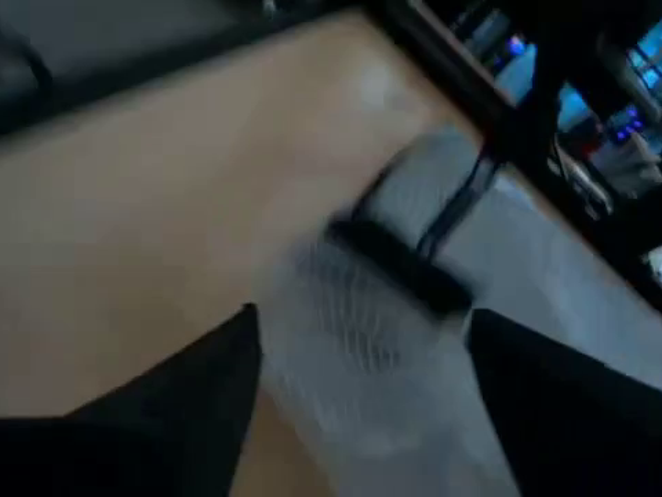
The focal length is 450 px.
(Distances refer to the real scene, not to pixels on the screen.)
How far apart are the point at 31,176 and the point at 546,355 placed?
160mm

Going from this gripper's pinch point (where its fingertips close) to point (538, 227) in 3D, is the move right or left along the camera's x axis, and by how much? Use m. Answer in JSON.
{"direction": "right", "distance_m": 0.181}

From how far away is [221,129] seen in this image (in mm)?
217

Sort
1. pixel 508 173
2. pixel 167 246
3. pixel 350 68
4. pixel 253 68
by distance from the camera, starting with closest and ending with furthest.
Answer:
pixel 167 246 < pixel 253 68 < pixel 350 68 < pixel 508 173

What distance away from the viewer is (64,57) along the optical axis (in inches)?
7.20

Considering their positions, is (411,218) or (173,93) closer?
(173,93)

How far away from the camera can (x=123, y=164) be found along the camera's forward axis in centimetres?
17.2

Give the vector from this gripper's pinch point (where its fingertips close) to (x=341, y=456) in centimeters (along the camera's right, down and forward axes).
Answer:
(-0.4, 5.6, 5.1)

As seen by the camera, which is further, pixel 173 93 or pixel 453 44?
pixel 453 44

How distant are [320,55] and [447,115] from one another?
0.146 metres

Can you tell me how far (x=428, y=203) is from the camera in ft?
0.955

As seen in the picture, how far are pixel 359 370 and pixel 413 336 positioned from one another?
0.043 meters

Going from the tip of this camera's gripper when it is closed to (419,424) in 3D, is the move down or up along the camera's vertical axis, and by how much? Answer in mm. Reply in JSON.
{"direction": "down", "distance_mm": 56}

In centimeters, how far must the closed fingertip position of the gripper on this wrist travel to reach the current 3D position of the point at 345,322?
8.9

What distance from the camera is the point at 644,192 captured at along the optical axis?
1.465ft

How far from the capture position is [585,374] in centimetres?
7.0

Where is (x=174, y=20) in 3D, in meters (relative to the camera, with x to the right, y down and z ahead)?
(-0.087, -0.126, 0.243)

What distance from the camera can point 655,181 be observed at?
0.443 meters

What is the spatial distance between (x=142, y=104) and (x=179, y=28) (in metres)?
0.074

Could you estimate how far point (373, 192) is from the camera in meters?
0.266

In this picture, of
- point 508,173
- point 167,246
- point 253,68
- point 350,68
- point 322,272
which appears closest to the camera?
point 167,246

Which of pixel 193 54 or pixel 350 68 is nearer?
pixel 193 54

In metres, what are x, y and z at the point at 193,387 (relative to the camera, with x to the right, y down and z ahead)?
(-0.021, 0.021, 0.066)

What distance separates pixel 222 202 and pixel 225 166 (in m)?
0.022

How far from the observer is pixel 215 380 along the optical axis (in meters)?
0.072

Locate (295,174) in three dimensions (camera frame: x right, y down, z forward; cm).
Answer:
(-1.8, -3.8, 23.2)
